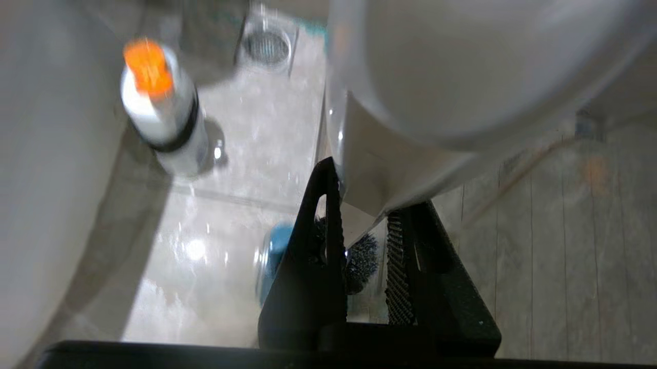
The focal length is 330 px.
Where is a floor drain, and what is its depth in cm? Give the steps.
Location: (265, 44)
Opposite edges: (245, 40), (288, 55)
Span in the image = √((288 - 245)² + (55 - 40)²) = 46 px
True span ≈ 8.2 cm
Distance from the camera = focal length · true span / span in the image = 330 · 8.2 / 46 = 58.8 cm
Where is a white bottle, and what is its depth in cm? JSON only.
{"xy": [158, 88], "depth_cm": 27.3}
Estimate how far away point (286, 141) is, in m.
0.582
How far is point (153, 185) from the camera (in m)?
0.509
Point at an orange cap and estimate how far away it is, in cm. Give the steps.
Location: (145, 58)
Opposite edges: (133, 73), (165, 62)
Span in the image = √((165 - 133)² + (73 - 62)²) = 34 px
True span ≈ 2.7 cm
Distance from the camera = focal length · true span / span in the image = 330 · 2.7 / 34 = 26.2 cm
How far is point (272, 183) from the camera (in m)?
0.559
